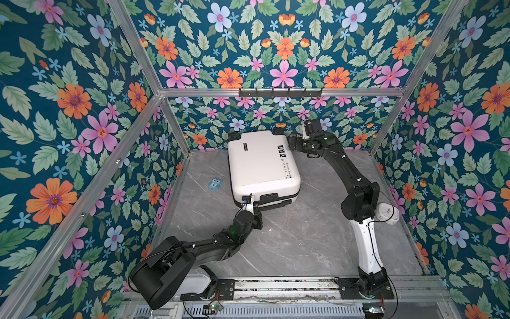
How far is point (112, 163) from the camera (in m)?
0.652
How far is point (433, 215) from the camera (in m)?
0.827
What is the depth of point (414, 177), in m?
0.919
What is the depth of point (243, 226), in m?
0.673
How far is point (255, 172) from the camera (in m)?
0.862
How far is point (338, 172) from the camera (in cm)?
65.5
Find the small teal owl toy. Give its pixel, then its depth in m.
(214, 185), 1.044 m
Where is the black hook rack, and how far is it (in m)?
(272, 93), 0.941 m
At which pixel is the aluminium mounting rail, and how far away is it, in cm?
(307, 289), 76.1 cm
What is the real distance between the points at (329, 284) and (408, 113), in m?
0.873
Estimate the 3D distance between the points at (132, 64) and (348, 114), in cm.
103.5
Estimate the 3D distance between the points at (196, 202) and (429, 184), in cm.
108.2
